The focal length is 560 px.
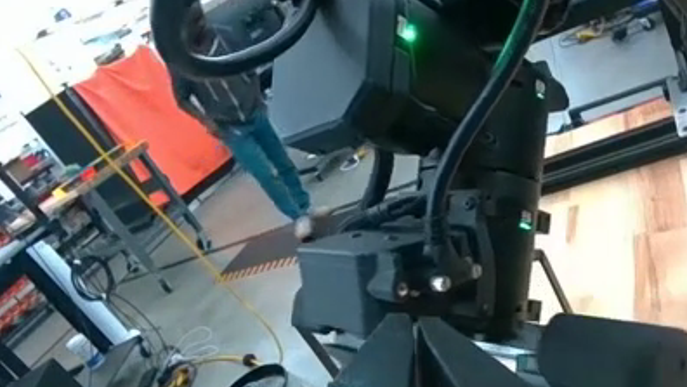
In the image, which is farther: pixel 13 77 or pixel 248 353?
pixel 13 77

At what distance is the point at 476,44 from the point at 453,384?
0.183 meters

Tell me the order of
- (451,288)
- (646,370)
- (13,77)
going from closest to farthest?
(646,370) < (451,288) < (13,77)

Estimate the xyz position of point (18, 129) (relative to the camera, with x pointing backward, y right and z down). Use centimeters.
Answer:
(-493.7, -278.1, -54.0)

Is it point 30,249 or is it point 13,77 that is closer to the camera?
point 30,249

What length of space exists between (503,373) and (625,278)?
52.8 centimetres

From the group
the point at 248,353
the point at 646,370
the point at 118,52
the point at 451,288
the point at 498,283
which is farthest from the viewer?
the point at 118,52

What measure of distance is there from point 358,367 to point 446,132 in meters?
0.155

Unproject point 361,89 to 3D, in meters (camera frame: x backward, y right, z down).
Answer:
(-0.192, 0.006, -0.034)

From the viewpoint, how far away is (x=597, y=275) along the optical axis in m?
0.563

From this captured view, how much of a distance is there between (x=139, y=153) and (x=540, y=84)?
462.9 cm

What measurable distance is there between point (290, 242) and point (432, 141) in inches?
141.53

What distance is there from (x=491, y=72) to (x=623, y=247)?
1.417 feet

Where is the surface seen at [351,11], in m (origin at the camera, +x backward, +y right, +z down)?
(-0.199, 0.003, -0.062)

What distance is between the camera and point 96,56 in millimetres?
5291

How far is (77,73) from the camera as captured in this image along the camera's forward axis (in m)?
5.180

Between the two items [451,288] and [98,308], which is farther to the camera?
[98,308]

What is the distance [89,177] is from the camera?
381.3cm

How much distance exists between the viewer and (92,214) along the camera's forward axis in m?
4.172

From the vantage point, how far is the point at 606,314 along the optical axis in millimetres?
507

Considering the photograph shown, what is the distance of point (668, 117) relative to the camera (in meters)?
0.718

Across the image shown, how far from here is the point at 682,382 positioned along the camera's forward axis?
0.606 ft

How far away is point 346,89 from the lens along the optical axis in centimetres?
19.6
